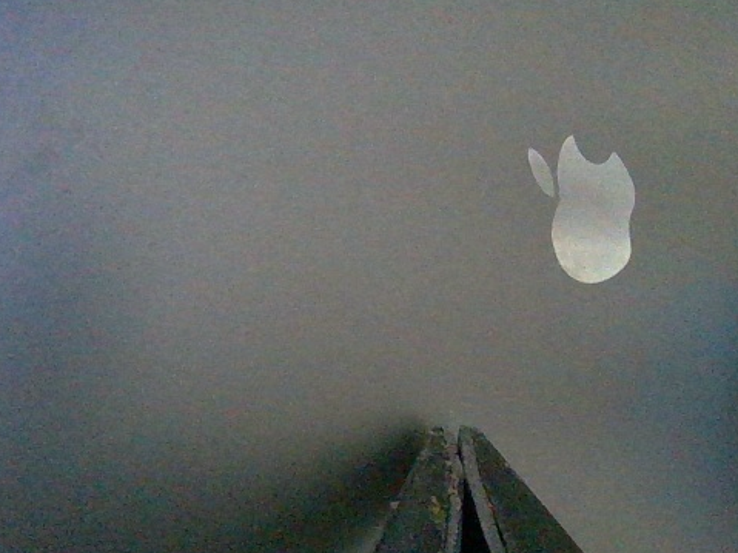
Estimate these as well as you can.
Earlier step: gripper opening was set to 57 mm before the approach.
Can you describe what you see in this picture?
The dark, worn tips of my gripper are in front of a plain grey surface that has a shiny, distorted apple-shaped logo on it.
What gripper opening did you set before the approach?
57 mm
Would you say the logo near (592,210) or the spot near (282,210) is farther from the camera? Tell me briefly.
The logo.
Depth ordering question: pixel (472,244) in front of pixel (57,450) relative to the camera? Answer yes or no.
no
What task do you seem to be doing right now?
Unclear; perhaps approaching a grey surface
From the camera, how far is pixel (40,270)? Tell me briefly.
About 7.3 cm from the camera.
depth of pixel (652,219)
Tell me briefly.
Approximately 15.5 cm.
